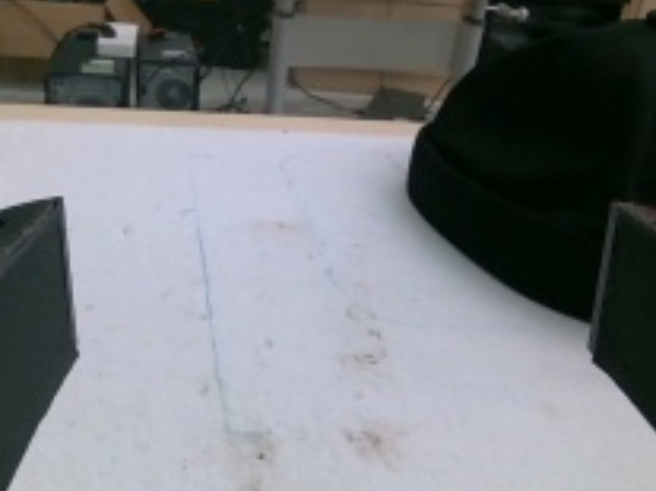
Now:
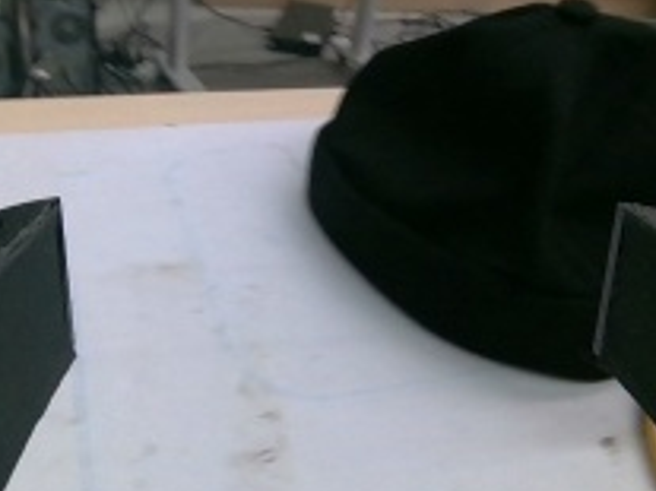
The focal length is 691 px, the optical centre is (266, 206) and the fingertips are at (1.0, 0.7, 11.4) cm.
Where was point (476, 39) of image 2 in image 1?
[569, 43]
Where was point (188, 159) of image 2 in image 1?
[301, 155]
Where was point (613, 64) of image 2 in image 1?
out of view
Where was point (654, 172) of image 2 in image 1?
out of view
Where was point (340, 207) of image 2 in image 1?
[439, 184]
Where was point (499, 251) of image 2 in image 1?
[587, 216]
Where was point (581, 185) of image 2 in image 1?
out of view
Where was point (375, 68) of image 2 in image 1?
[474, 75]
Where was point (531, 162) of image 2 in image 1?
[619, 141]
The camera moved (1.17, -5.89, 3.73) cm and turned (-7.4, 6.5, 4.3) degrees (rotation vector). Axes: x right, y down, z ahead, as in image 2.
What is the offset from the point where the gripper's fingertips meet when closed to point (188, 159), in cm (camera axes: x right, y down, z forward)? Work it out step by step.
Match in image 1: (301, 155)
Lens distortion: small
With the camera's turn undone = (301, 155) rotated by (7.4, -6.5, -4.3) degrees = (215, 64)
Disparity in y = 64 - 159 = -95 px
Pixels from centre = 64 - 206 = -142 px
Depth = (focal length * move down - pixels from centre * move ahead) / disparity = (691 * (-5.89) - (-142) * 3.73) / (-95) = (-4069.99 - (-529.66)) / (-95) = -3540.33 / (-95) = 37.3 cm
Right of the camera = (x - centre x) * depth / focal length = (188 - 266) * 37.3 / 691 = -4.2 cm
Down from the camera = (y - centre y) * depth / focal length = (159 - 206) * 37.3 / 691 = -2.5 cm
From the fingertips = (right, down, depth) - fingertips = (-4.2, -2.5, 37.3) - (1.0, 0.7, 11.4) = (-5.2, -3.2, 25.9) cm
Between the fingers? no
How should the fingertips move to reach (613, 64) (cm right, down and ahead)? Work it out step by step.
Match in image 1: out of view, so can't triangulate
Estimated depth ~ 27.4 cm
Right of the camera ~ 13.9 cm
Down from the camera ~ -5.7 cm
From the fingertips = (right, down, depth) - fingertips = (13.9, -5.7, 27.4) - (1.0, 0.7, 11.4) = (12.9, -6.4, 16.0) cm
Between the fingers? no
